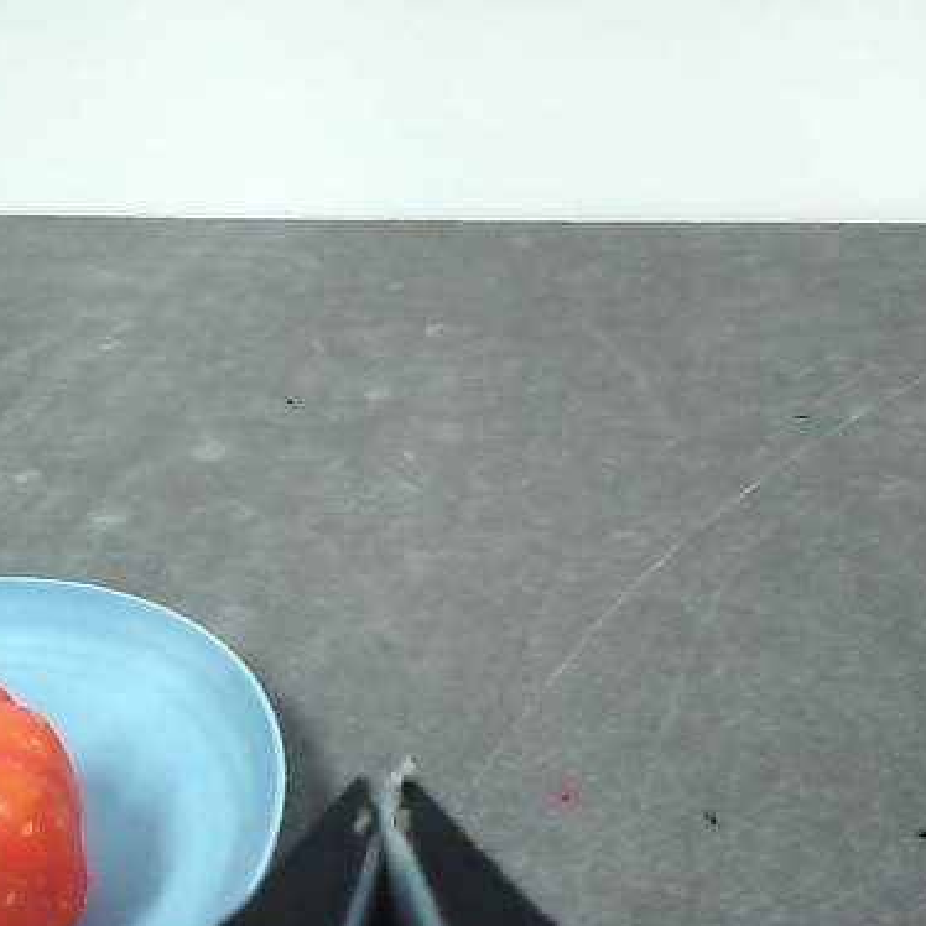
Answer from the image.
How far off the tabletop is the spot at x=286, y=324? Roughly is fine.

It's 0 mm up.

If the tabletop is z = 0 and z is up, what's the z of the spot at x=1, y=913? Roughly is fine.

Its height is 37 mm.

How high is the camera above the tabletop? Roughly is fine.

It's 213 mm up.

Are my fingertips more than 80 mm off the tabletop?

yes

